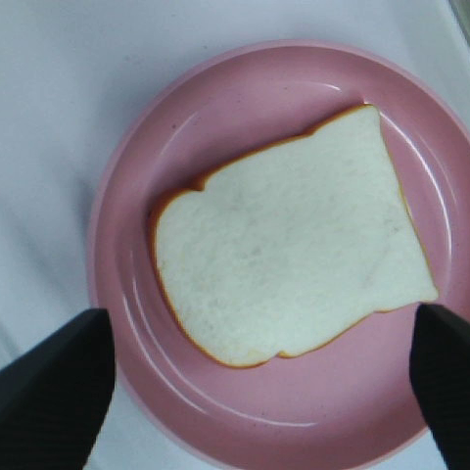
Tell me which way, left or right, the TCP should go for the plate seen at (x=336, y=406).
right
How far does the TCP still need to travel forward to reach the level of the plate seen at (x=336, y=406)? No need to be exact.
10 cm
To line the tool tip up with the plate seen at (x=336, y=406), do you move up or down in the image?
down
